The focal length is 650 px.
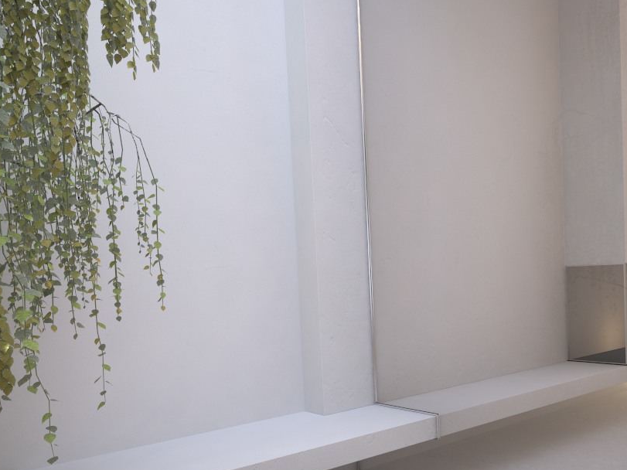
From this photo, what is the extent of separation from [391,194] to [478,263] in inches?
27.4

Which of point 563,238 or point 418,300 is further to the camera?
point 418,300

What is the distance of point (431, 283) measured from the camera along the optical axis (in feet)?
9.71

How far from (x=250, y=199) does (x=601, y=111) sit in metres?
1.74

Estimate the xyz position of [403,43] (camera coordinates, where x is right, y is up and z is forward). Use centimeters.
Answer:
(40, 89, 314)

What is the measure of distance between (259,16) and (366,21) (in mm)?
496

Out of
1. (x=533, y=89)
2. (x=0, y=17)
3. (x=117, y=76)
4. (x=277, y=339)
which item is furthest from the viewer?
(x=277, y=339)

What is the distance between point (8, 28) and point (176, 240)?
4.43 ft

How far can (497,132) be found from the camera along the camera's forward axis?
102 inches

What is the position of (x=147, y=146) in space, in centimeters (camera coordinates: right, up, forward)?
(-66, 36, 314)

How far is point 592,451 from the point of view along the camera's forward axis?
2144mm

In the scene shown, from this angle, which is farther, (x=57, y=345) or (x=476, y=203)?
(x=57, y=345)

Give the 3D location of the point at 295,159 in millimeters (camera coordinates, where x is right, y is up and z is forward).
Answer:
(-80, 364, 3419)

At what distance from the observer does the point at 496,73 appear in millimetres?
2608

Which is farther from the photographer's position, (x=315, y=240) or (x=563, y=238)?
(x=315, y=240)

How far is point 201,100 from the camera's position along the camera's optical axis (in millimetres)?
3264

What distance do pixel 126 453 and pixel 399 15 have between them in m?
2.22

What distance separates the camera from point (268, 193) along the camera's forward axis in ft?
11.1

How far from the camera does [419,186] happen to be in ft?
9.98

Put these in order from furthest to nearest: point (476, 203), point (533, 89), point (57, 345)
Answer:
1. point (57, 345)
2. point (476, 203)
3. point (533, 89)

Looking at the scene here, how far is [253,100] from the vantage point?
11.1ft

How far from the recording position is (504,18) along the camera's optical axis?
257 cm

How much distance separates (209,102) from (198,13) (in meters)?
0.39
